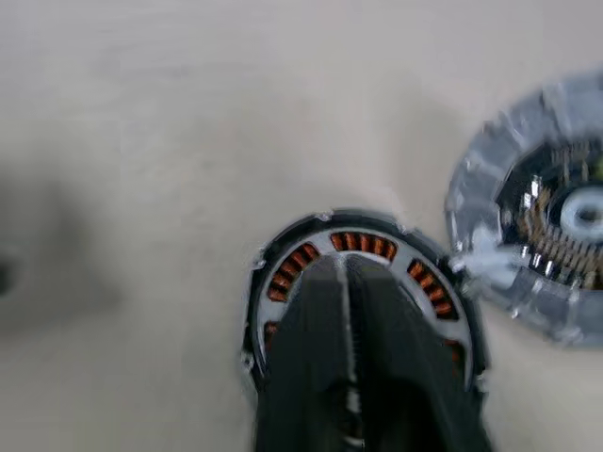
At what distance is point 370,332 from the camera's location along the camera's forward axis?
65 mm

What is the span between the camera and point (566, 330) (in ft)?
0.419

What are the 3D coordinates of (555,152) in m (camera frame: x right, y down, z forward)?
(0.087, -0.025, 0.124)

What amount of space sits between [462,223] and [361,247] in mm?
39

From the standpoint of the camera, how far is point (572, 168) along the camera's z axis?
0.404 ft

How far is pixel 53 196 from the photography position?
16.1 centimetres

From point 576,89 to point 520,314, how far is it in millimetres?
77

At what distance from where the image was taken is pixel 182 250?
0.159 metres

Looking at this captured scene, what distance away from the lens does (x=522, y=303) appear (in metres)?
0.133

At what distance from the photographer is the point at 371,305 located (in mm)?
69

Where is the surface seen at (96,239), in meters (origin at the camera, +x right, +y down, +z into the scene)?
(-0.083, 0.006, 0.155)

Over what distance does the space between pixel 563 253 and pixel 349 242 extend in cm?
7.4

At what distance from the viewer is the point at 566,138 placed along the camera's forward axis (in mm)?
121

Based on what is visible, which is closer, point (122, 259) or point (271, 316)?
point (271, 316)

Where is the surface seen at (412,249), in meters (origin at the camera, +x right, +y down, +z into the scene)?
(0.045, 0.009, 0.144)

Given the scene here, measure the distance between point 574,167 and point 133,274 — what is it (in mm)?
165

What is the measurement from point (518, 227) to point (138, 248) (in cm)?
14.8

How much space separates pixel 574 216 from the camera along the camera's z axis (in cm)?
12.6

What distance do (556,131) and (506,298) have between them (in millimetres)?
60
